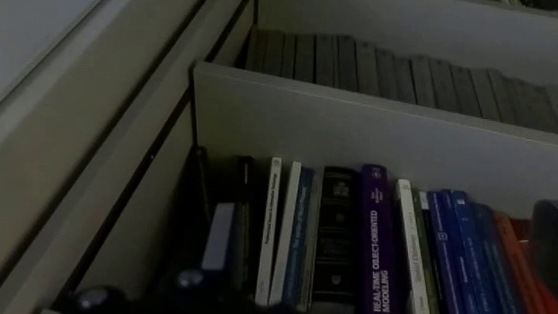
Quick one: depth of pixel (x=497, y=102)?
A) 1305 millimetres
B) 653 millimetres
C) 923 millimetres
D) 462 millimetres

C

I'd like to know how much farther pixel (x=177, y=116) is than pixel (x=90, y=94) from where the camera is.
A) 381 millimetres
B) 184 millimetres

B

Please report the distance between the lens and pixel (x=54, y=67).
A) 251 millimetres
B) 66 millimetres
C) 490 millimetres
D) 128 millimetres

C

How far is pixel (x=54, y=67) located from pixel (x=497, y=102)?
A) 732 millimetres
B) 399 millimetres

A

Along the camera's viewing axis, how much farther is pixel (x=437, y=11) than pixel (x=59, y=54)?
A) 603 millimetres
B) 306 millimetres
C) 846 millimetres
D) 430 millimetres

D

